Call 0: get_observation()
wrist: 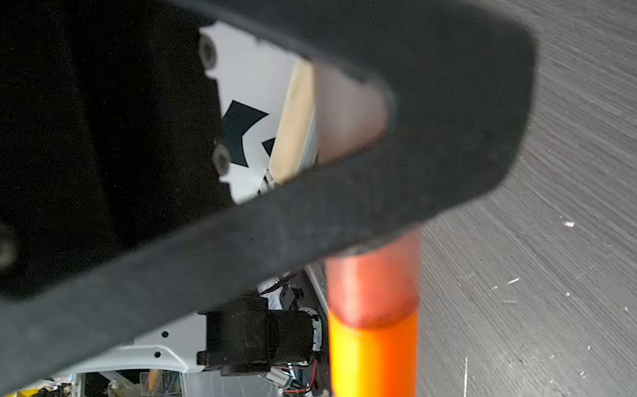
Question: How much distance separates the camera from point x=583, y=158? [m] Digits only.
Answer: 0.252

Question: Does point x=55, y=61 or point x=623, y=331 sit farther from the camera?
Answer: point x=623, y=331

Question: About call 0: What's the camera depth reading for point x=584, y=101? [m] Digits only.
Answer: 0.261

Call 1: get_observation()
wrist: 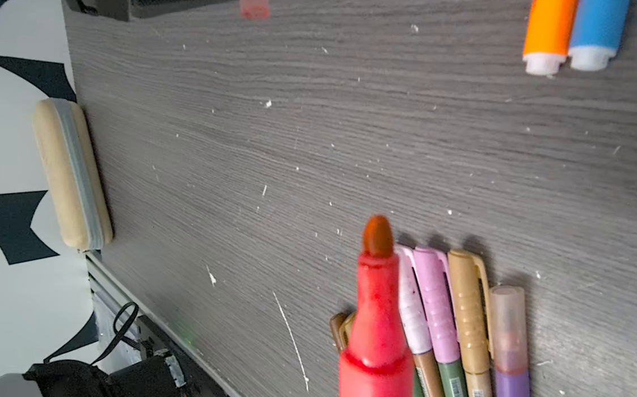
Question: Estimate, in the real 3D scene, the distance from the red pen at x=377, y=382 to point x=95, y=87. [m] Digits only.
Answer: 0.544

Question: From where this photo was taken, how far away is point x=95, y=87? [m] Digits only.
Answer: 0.517

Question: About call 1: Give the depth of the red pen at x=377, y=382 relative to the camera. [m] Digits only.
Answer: 0.064

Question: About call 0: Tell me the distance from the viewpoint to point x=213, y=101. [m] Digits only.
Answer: 0.090

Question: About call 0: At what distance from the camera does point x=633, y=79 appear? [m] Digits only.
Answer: 0.236

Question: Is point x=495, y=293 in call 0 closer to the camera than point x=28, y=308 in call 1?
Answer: yep

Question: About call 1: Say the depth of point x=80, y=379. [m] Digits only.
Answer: 0.391

